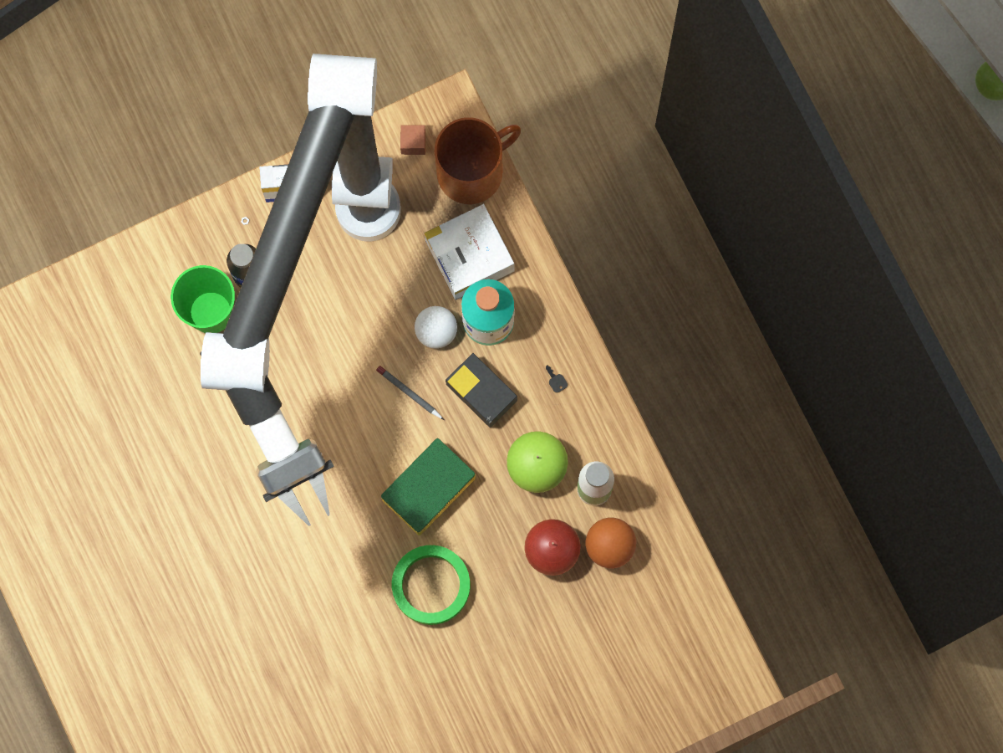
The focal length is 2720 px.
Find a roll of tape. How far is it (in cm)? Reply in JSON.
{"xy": [425, 554], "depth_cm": 358.2}
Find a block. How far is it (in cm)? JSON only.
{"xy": [412, 140], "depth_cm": 367.5}
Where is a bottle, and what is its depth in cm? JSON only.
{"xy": [488, 312], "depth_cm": 353.8}
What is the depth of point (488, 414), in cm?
359.9
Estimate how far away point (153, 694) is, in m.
3.574
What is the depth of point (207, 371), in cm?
315.5
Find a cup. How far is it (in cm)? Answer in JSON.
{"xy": [203, 298], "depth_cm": 366.6}
